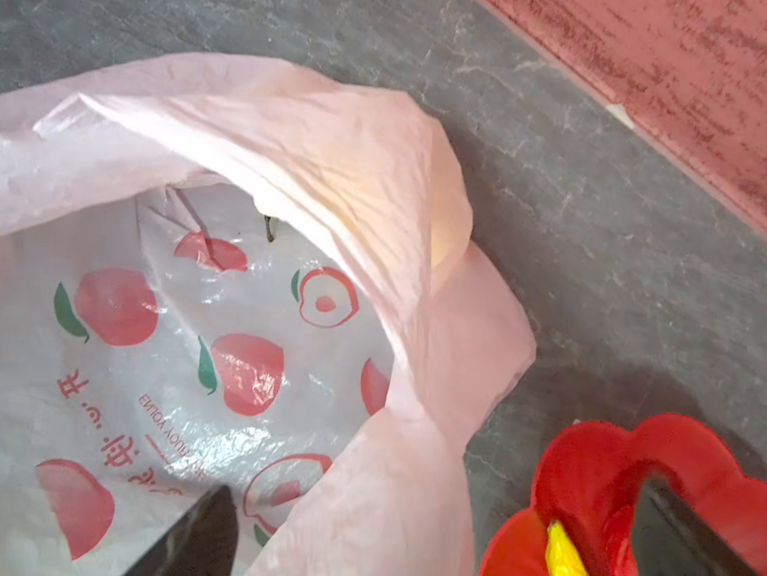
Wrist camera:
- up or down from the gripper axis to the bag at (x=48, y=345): Down.
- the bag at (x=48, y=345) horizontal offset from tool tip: Left by 9.4 inches.
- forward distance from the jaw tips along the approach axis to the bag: 7.4 inches.
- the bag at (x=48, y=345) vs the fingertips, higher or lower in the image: Higher.
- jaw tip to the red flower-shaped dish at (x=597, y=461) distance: 11.4 inches.
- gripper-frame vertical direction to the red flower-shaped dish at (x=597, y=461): Down.
